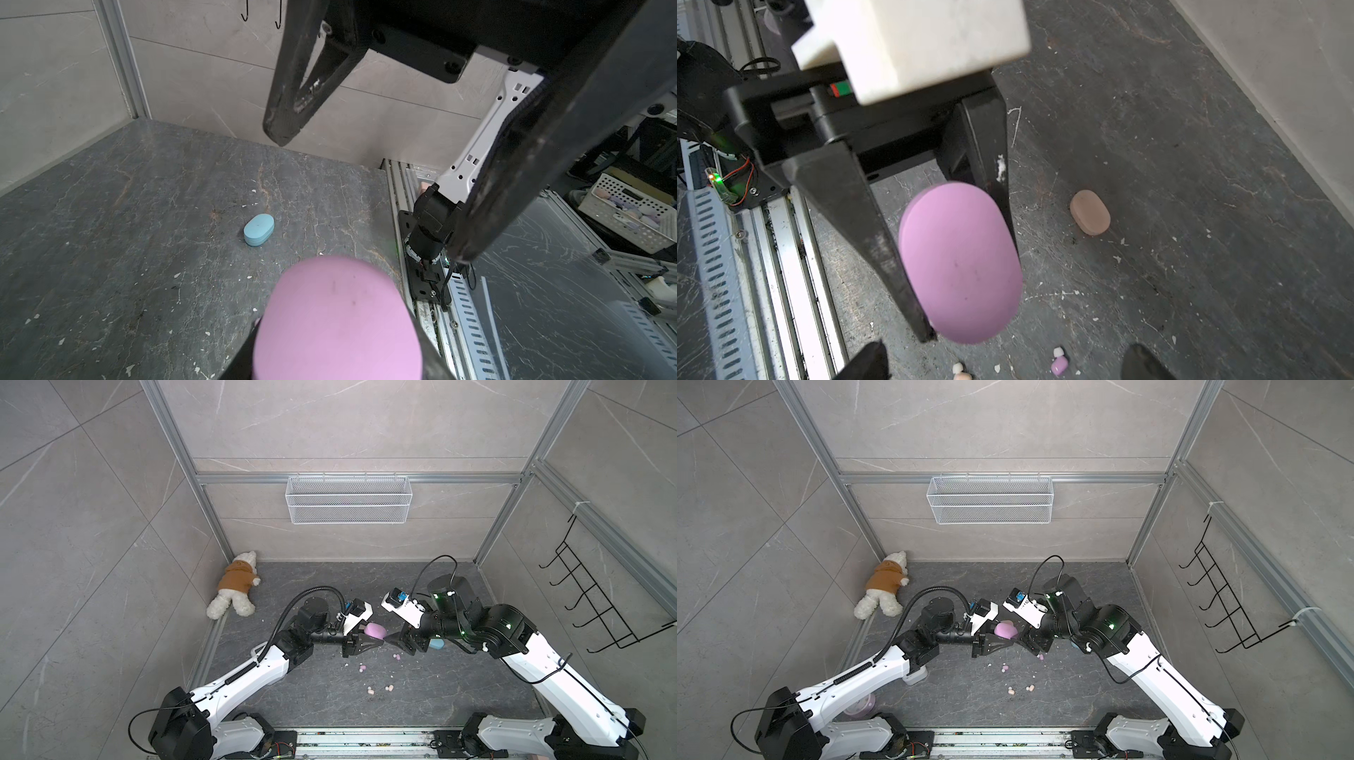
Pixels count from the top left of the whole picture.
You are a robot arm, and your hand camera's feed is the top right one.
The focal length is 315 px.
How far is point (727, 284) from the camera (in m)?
0.379
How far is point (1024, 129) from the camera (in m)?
0.488
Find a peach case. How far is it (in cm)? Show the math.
Pixel: (1089, 211)
Opposite edges: (1075, 221), (1104, 203)
Size in pixels = √((1104 - 1075)² + (221 - 203)²) = 34 px
Actual size ≈ 4.7 cm
Depth = focal length × actual size / size in pixels = 315 × 4.7 / 34 = 43.5 cm
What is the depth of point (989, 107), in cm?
13.2
